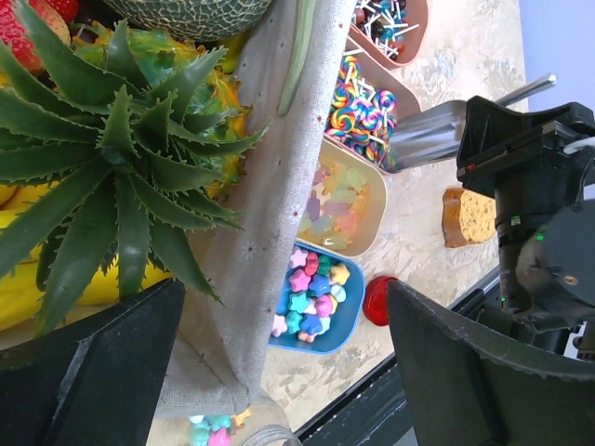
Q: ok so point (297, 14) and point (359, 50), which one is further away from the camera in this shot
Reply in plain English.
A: My answer is point (359, 50).
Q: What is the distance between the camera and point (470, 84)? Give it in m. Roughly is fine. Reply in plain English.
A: Somewhere near 0.53 m.
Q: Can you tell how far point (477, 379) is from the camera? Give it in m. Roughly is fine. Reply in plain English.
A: Somewhere near 0.07 m.
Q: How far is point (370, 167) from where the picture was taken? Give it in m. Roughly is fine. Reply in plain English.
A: Close to 0.39 m.
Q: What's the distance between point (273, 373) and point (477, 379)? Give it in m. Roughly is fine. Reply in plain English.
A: My estimate is 0.35 m.
